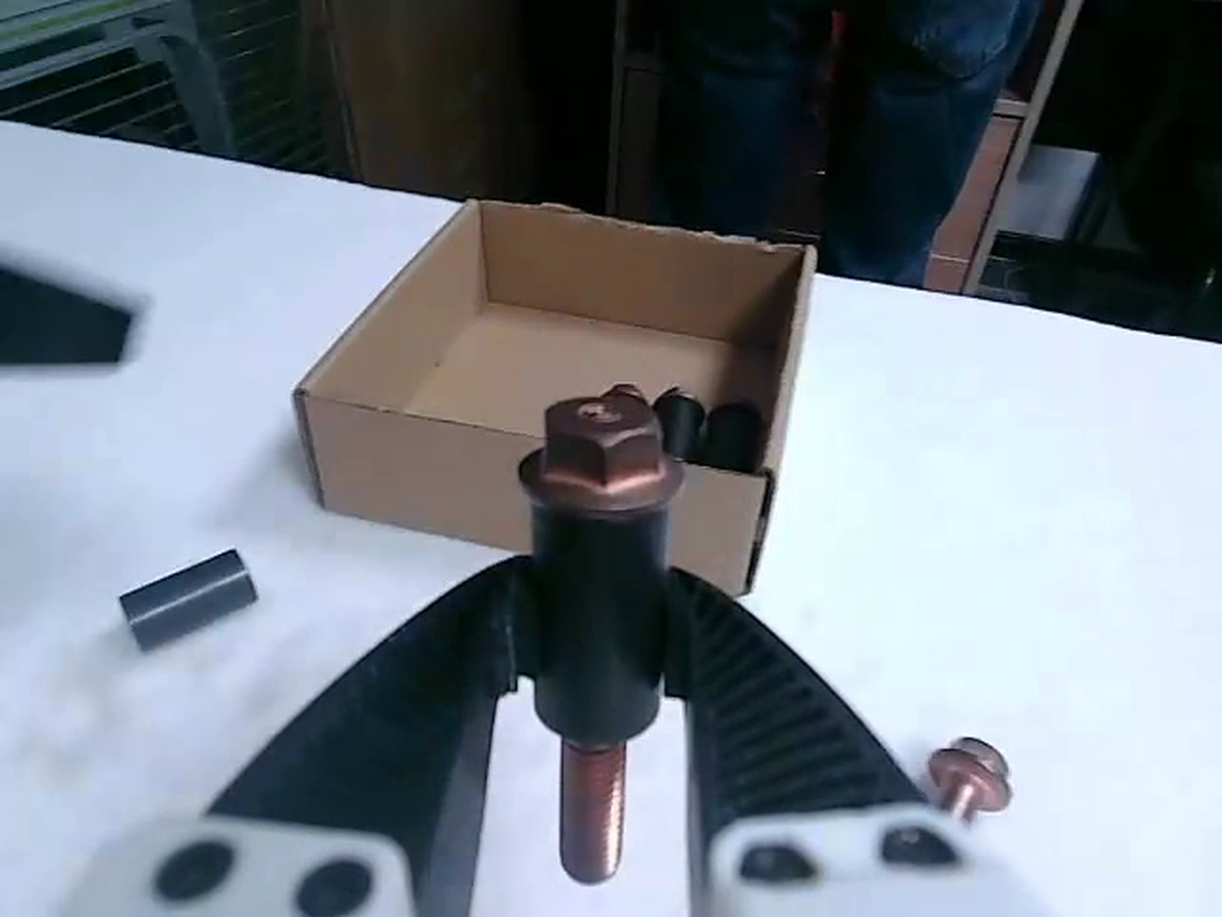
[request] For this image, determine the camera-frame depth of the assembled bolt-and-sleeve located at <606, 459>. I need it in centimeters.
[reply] 11.2 cm
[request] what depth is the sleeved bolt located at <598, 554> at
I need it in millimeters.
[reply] 115 mm
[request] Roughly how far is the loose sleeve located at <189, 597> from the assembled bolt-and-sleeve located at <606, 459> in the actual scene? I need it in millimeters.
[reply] 187 mm
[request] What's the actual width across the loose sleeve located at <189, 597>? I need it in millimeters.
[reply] 18 mm
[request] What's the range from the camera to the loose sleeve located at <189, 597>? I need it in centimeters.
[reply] 24.8 cm
